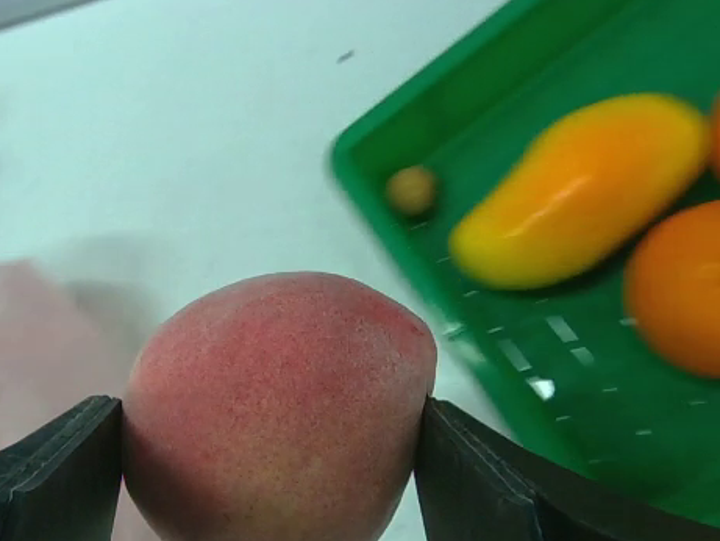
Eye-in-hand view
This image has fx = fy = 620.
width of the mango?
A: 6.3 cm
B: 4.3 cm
A
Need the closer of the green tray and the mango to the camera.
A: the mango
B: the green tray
A
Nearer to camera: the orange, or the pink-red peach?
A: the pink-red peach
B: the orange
A
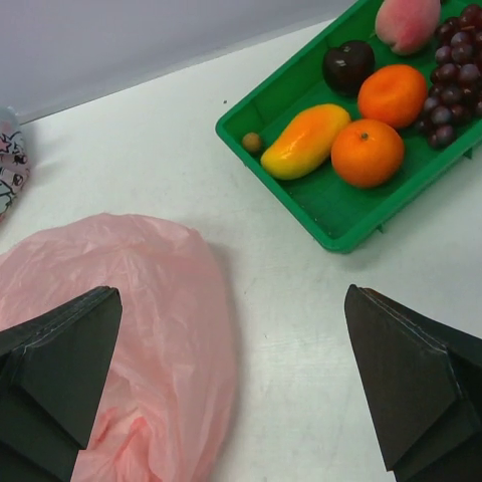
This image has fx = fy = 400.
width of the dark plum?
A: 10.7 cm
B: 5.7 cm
B
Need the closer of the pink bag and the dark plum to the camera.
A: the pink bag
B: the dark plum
A
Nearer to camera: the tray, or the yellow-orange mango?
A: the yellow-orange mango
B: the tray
B
